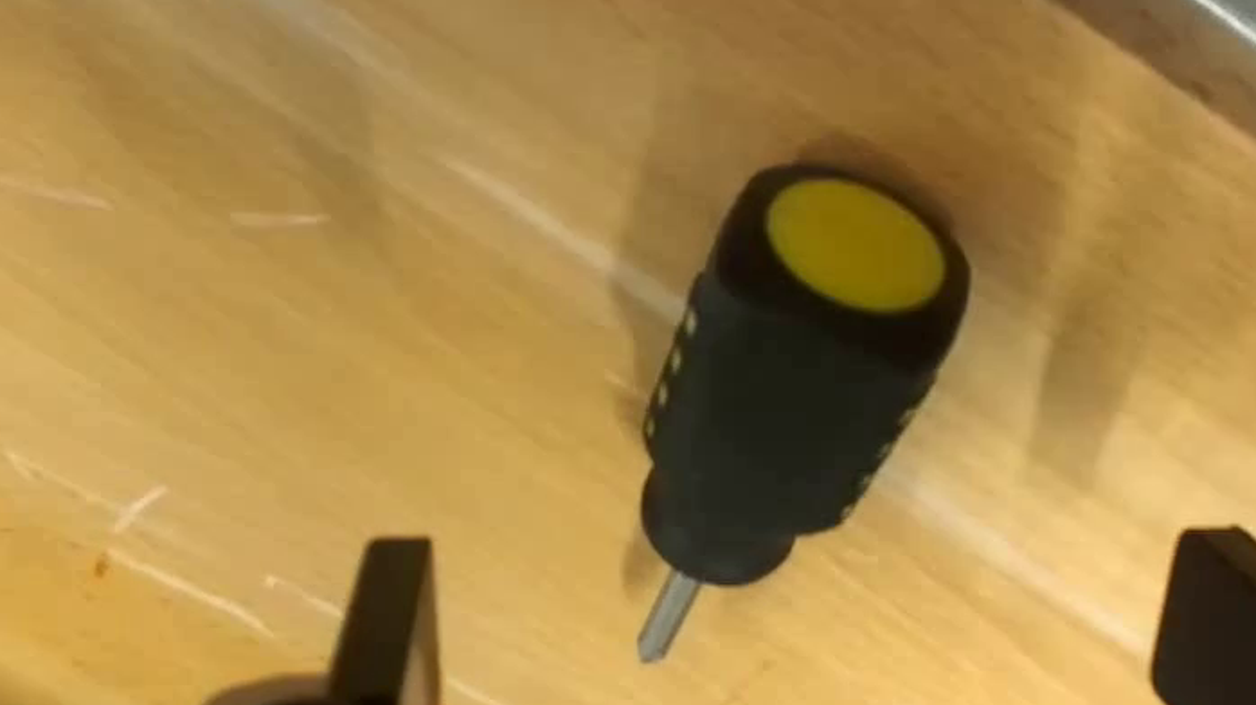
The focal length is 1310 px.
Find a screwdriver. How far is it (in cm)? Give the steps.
Position in the image: (792, 380)
Edges: (660, 369), (873, 475)
Size in pixels = sqrt((873 - 660)^2 + (475 - 369)^2) = 238 px
True size: about 2.9 cm
Distance from the camera = focal length * true size / size in pixels = 1310 * 2.9 / 238 = 16.0 cm
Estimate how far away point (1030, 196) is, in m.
0.16
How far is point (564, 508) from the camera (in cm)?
23.2
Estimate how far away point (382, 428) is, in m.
0.23
